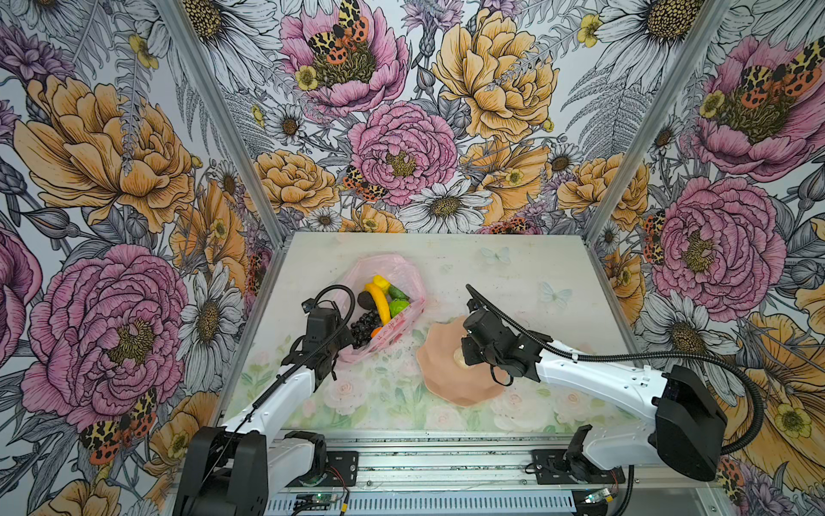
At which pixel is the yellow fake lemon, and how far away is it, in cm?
(378, 280), 103.6 cm
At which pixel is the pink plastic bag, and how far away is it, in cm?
(388, 291), 103.3 cm
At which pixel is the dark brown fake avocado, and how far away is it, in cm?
(365, 299), 99.5 cm
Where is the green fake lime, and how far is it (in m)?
(397, 306), 0.961 m
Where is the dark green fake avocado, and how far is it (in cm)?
(395, 293), 100.9 cm
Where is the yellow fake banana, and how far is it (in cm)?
(380, 298), 98.7 cm
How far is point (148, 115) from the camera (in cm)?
67.6
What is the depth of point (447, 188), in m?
1.12
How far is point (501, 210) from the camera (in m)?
1.18
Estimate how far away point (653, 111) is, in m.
0.90
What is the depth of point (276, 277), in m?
1.14
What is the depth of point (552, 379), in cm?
55.9
